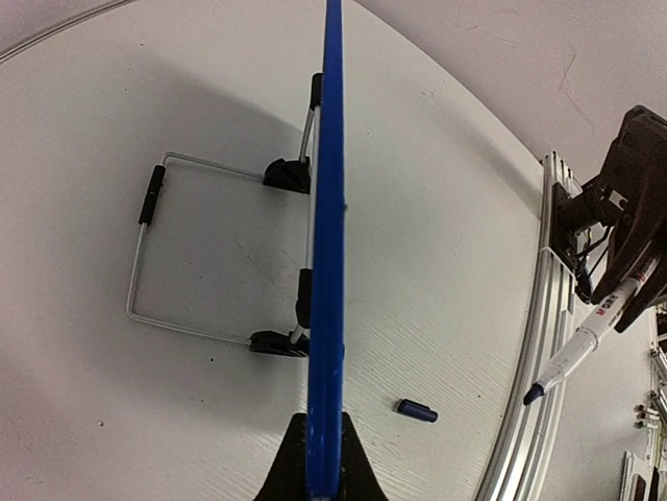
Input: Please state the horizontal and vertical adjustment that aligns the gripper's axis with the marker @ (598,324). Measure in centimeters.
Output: Right by 8.9 cm, up by 2.5 cm
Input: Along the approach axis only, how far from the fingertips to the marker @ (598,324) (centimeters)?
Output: 0.8 cm
